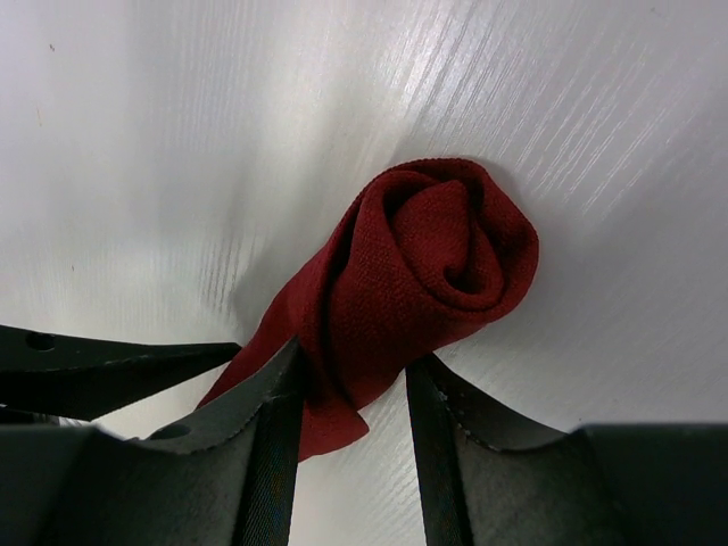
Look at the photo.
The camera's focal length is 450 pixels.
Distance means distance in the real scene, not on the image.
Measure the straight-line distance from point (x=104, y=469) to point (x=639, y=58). 4.5 inches
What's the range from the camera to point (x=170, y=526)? 1.8 inches
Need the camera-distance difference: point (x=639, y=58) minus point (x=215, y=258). -4.2 inches
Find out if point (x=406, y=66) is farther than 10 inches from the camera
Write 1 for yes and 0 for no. 0
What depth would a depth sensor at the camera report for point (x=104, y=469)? 1.4 inches
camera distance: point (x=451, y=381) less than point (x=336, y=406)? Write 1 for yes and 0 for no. 1
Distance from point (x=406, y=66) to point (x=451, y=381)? 3.2 inches
